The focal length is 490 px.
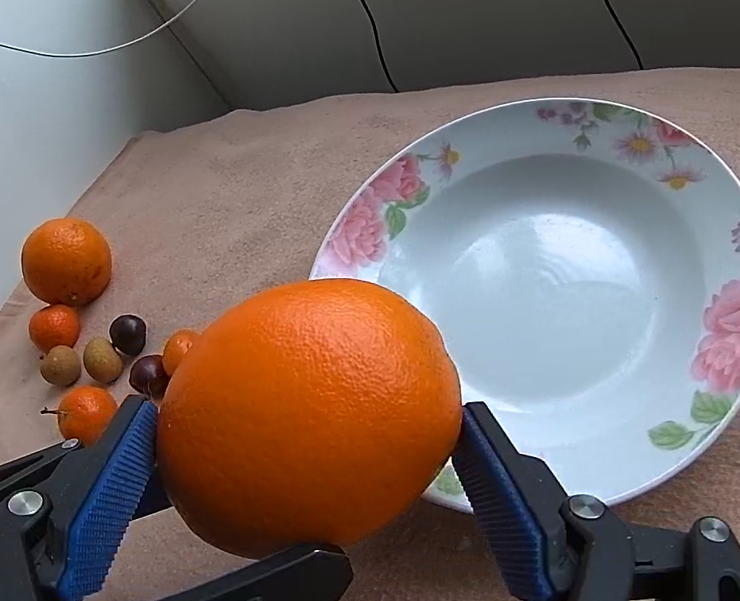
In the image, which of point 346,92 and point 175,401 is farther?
point 346,92

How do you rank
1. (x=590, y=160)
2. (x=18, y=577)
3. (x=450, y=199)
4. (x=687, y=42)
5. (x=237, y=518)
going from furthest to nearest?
1. (x=687, y=42)
2. (x=450, y=199)
3. (x=590, y=160)
4. (x=237, y=518)
5. (x=18, y=577)

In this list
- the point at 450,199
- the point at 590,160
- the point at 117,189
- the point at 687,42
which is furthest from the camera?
the point at 117,189

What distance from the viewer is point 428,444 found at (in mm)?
97

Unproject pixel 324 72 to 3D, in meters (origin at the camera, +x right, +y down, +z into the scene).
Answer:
(-0.044, -0.248, 0.492)

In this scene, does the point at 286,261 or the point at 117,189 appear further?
the point at 117,189

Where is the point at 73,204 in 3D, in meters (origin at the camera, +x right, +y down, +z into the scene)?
(-0.311, -0.101, 0.442)

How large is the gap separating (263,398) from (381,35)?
16.99 inches

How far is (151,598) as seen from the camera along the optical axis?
169 mm

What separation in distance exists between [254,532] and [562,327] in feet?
0.439

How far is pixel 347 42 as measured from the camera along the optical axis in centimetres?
44.5

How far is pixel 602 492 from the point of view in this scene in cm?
11.4

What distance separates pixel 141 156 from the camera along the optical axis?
451 mm

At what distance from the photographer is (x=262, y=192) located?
12.21 inches

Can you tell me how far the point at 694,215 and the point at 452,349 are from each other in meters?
0.110

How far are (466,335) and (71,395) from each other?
0.672ft

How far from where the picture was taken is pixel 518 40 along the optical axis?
1.230 feet

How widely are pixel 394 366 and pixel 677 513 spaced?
0.368 feet

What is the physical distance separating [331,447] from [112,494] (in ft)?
0.142

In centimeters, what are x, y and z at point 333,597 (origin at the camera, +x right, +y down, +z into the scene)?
(-0.6, 6.4, 9.1)

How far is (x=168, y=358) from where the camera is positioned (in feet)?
0.768

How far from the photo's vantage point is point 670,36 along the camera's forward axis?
308 millimetres

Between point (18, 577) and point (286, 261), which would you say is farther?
point (286, 261)
